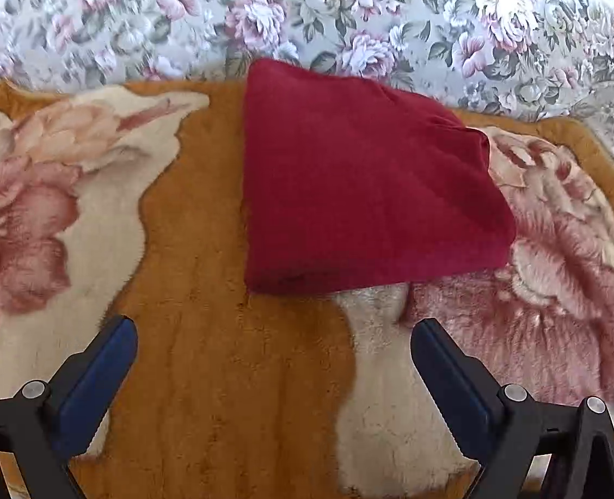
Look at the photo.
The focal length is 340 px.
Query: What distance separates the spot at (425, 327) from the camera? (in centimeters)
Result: 10.9 cm.
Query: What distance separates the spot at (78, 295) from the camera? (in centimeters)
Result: 18.1 cm.
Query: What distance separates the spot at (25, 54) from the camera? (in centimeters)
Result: 31.9 cm.
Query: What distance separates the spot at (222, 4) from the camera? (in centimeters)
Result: 33.6 cm.
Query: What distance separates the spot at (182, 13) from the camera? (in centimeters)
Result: 33.7 cm.
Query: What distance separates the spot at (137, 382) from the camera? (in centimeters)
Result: 16.0 cm.
